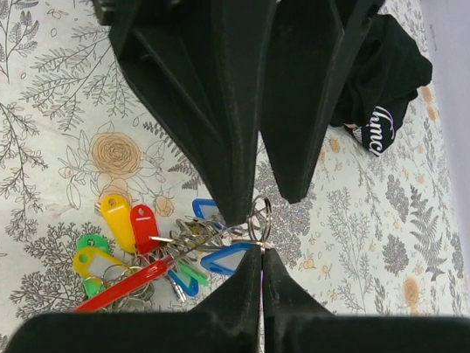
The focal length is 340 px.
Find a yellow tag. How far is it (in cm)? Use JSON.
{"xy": [114, 206], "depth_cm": 26.9}
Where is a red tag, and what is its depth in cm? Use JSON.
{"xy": [143, 222], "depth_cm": 27.6}
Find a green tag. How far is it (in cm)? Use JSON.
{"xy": [91, 239], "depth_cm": 25.5}
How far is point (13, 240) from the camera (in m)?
0.228
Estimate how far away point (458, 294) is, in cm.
57.0
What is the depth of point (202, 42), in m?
0.109
